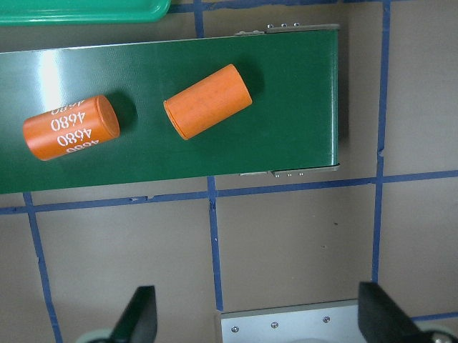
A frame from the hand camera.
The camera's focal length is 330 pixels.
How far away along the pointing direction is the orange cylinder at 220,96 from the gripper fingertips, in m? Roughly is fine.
0.19 metres.

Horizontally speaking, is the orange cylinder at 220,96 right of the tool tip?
No.

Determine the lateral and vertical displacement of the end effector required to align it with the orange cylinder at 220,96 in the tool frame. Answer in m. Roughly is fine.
Left by 0.02 metres / up by 0.11 metres.

